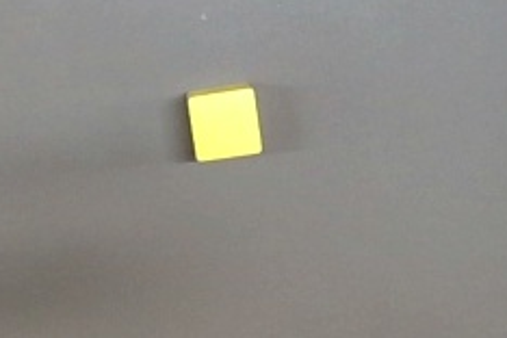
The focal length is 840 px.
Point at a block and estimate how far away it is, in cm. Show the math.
Position in the image: (226, 124)
Opposite edges: (219, 87), (229, 156)
Size in pixels = √((229 - 219)² + (156 - 87)²) = 70 px
True size ≈ 5.3 cm
Distance from the camera = focal length · true size / size in pixels = 840 · 5.3 / 70 = 63.6 cm
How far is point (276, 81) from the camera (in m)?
0.667
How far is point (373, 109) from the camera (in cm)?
66.8
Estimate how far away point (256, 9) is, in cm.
65.9
